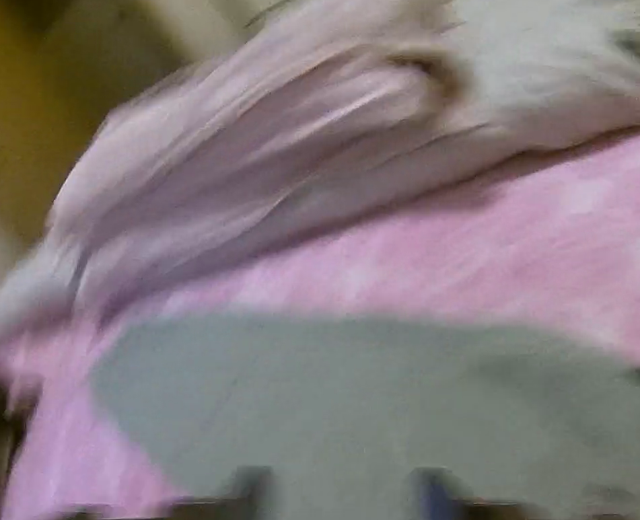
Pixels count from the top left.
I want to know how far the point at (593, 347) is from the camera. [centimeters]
Approximately 32.3 cm
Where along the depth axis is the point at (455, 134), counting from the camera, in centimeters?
Approximately 56.4 cm
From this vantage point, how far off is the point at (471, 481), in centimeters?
Approximately 29.6 cm
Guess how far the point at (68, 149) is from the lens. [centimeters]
Approximately 241.4 cm
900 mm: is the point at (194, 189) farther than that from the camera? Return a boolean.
False
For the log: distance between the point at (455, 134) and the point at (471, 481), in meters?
Approximately 0.401 m
